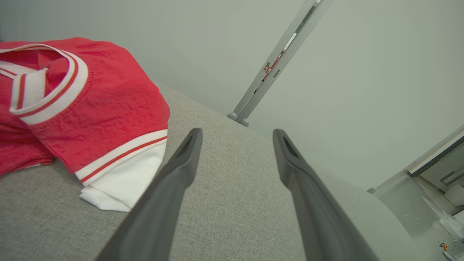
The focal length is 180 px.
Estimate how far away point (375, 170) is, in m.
0.973
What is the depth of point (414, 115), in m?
0.783
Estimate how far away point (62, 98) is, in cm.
16.1
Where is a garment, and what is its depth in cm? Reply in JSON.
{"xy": [89, 104], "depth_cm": 17.8}
